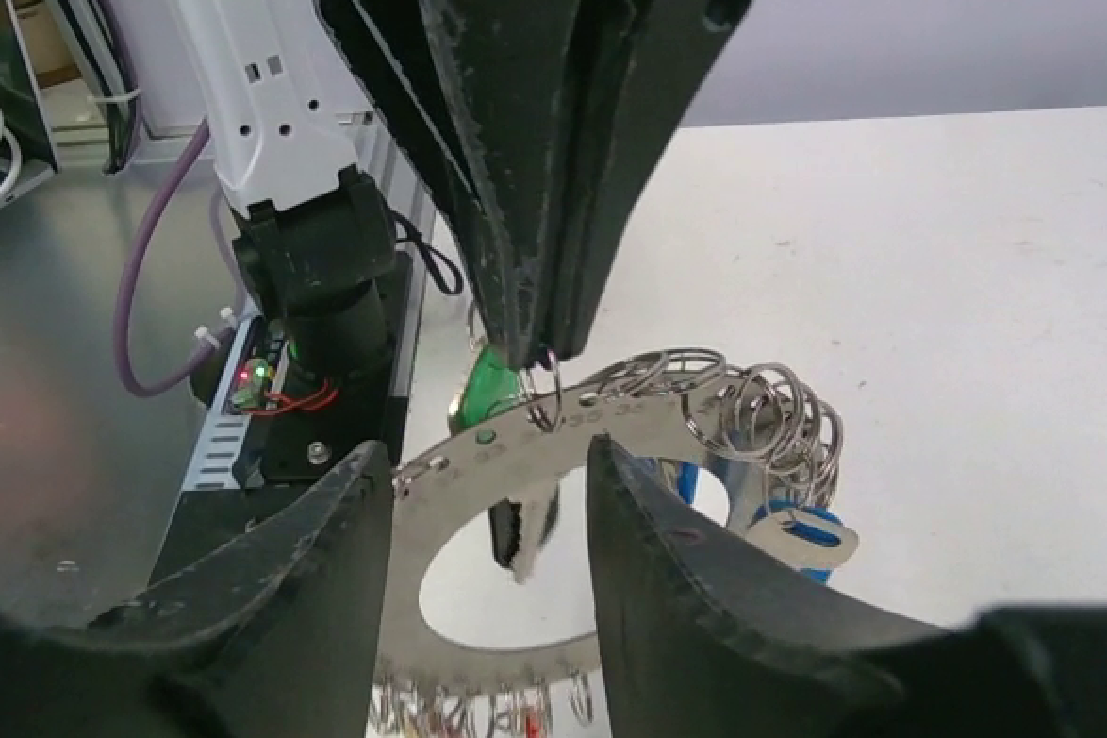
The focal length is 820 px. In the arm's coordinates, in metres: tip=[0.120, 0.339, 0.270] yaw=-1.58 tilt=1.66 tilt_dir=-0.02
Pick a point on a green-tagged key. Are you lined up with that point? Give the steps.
Green-tagged key: at (525, 514)
Where the gripper would land, going straight down: (488, 457)
Error right in the image ≈ 0.005 m
Error up in the image ≈ 0.012 m (measured in the arm's xy plane; from this camera angle, the point appears below the landing spot)
Image right, in the arm's axes = (cos(yaw), sin(yaw)) = (cos(-1.58), sin(-1.58)) = (-0.009, -1.000)
Image up, in the arm's axes = (-sin(yaw), cos(yaw)) = (1.000, -0.009)
Move = error right × image right + error up × image up = 0.005 × (-0.009, -1.000) + 0.012 × (1.000, -0.009) = (0.012, -0.005) m
New position = tip + move = (0.120, 0.339) + (0.012, -0.005) = (0.132, 0.334) m
Distance to move = √(0.012² + (-0.005)²) = 0.013 m
Lined up (within 0.02 m)? 0.013 < 0.02, so yes
